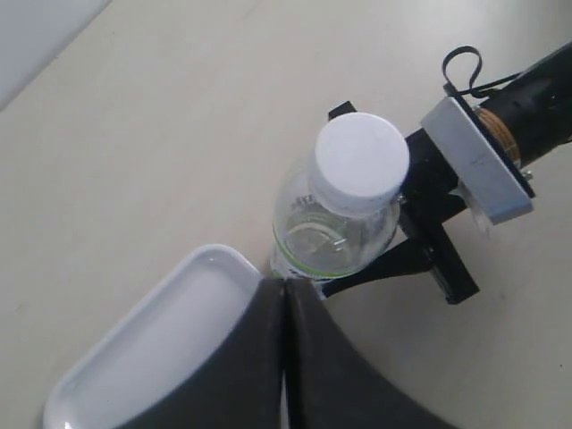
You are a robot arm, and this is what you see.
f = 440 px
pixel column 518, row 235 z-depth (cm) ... 39.9
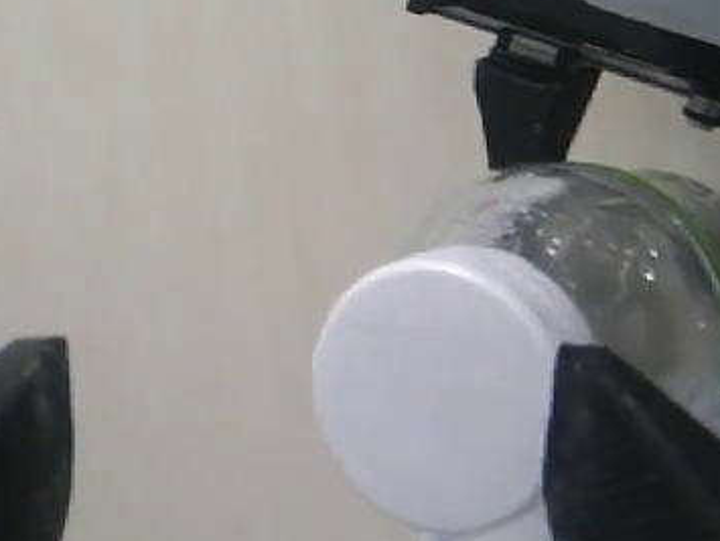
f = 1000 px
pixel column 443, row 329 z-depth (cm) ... 14.3
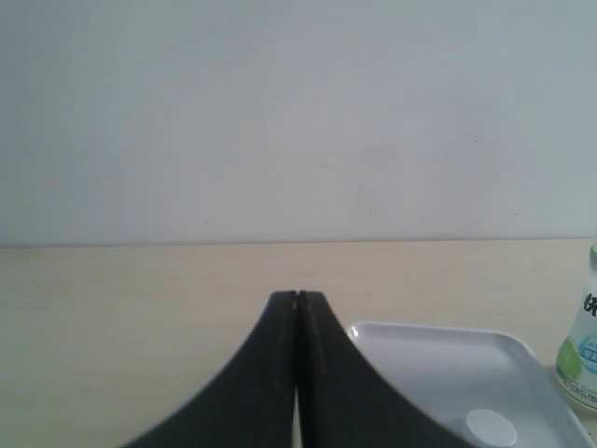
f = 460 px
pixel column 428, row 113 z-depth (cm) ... 65.4
